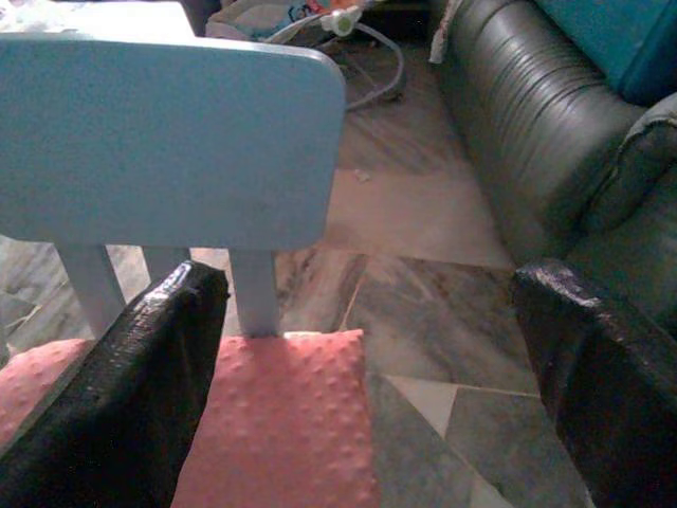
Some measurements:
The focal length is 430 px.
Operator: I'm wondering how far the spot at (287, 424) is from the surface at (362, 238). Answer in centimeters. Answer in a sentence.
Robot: I get 66.4 centimeters.
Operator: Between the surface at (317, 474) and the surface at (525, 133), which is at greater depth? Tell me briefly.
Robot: The surface at (525, 133), by depth.
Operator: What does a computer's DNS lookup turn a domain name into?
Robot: an IP address
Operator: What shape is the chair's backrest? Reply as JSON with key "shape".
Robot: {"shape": "rounded rectangle"}
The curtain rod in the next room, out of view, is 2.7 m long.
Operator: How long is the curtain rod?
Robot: The curtain rod is 2.7 m long.
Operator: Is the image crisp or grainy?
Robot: grainy and soft
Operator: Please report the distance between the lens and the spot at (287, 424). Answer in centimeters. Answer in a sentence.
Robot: It's about 40.5 centimeters away.
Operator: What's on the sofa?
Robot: a teal object
